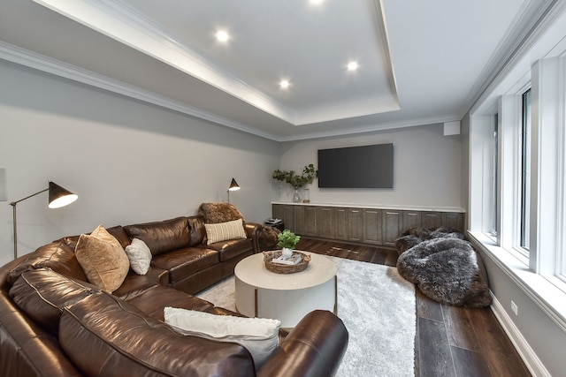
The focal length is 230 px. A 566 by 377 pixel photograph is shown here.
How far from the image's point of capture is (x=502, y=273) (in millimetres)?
2207

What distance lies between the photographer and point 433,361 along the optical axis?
1724 millimetres

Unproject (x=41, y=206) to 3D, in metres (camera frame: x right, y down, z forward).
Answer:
(-2.43, 0.18, 2.30)

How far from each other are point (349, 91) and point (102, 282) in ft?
12.7

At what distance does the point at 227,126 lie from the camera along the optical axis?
14.4 feet

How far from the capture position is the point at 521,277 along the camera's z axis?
1755 millimetres

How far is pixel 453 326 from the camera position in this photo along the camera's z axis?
212 cm

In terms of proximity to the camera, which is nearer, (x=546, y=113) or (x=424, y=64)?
(x=546, y=113)

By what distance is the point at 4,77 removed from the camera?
209 cm

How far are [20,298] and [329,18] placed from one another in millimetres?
2777

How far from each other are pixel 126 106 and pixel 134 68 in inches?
30.3

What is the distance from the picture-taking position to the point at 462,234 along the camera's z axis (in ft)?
11.8

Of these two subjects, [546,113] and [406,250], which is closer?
[546,113]

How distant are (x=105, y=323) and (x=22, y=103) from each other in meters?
2.64

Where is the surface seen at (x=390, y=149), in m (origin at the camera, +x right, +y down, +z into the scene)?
(2.18, -0.79, 4.62)

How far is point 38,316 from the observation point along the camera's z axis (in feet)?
3.15

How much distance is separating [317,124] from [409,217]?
249cm

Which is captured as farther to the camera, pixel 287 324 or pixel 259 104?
pixel 259 104

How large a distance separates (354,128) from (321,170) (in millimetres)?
1170

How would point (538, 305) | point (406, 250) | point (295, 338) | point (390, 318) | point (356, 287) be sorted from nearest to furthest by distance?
point (295, 338)
point (538, 305)
point (390, 318)
point (356, 287)
point (406, 250)

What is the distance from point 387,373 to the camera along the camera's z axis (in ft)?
5.26

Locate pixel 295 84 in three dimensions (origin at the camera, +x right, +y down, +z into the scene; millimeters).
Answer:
(188, -1530, 3346)

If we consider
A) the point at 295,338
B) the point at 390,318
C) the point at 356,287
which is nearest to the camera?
the point at 295,338
